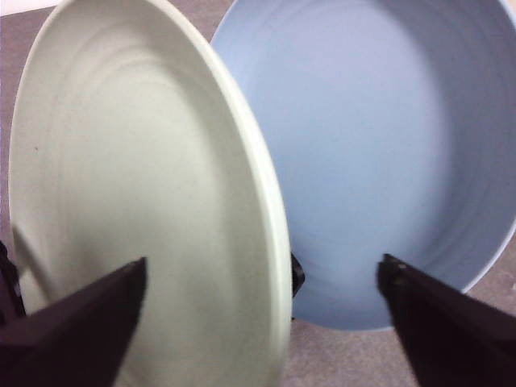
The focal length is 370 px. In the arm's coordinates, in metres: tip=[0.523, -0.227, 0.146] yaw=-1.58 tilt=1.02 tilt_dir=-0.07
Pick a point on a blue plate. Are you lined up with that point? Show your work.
Blue plate: pixel (379, 145)
Spot straight below the gripper: (263, 267)
Error right in the picture ~ 0.060 m
Error up in the picture ~ 0.075 m
Picture right, in the arm's axes = (cos(yaw), sin(yaw)) = (cos(-1.58), sin(-1.58)) = (-0.009, -1.000)
Picture up, in the arm's axes = (-sin(yaw), cos(yaw)) = (1.000, -0.009)
Move = error right * picture right + error up * picture up = 0.060 * (-0.009, -1.000) + 0.075 * (1.000, -0.009) = (0.074, -0.061) m
Goal = tip + move = (0.523, -0.227) + (0.074, -0.061) = (0.597, -0.288) m
Length of the move = sqrt(0.074**2 + (-0.061)**2) = 0.096 m
Lined up (within 0.02 m)? 0.096 >= 0.02, so no
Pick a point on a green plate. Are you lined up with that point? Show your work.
Green plate: pixel (136, 202)
Spot straight below the gripper: (263, 267)
Error right in the picture ~ -0.057 m
Error up in the picture ~ 0.041 m
Picture right, in the arm's axes = (cos(yaw), sin(yaw)) = (cos(-1.58), sin(-1.58)) = (-0.009, -1.000)
Picture up, in the arm's axes = (-sin(yaw), cos(yaw)) = (1.000, -0.009)
Move = error right * picture right + error up * picture up = -0.057 * (-0.009, -1.000) + 0.041 * (1.000, -0.009) = (0.042, 0.057) m
Goal = tip + move = (0.523, -0.227) + (0.042, 0.057) = (0.565, -0.170) m
Length of the move = sqrt(0.042**2 + 0.057**2) = 0.071 m
Lined up (within 0.02 m)? 0.071 >= 0.02, so no
